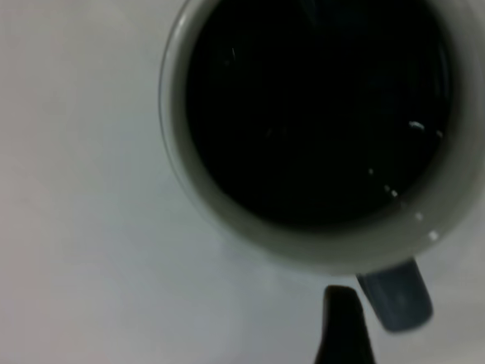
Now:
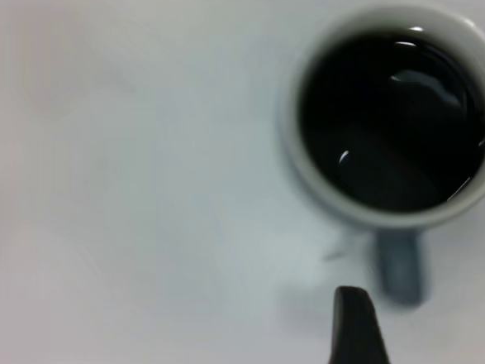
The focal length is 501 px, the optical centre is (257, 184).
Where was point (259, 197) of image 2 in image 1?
out of view
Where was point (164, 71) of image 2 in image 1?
out of view
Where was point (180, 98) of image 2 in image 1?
out of view
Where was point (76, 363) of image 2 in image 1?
out of view
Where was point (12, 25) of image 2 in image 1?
out of view
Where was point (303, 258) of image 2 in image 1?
out of view
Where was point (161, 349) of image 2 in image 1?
out of view
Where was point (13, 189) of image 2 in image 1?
out of view
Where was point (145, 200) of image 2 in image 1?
out of view
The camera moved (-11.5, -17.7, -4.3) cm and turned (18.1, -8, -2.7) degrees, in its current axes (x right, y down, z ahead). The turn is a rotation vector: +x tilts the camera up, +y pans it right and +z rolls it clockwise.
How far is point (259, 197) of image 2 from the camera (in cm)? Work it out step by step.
Same point in image 1: out of view, so can't triangulate
Estimated depth ≈ 28.8 cm
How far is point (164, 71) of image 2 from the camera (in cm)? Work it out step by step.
Same point in image 1: out of view, so can't triangulate
Estimated depth ≈ 30.4 cm
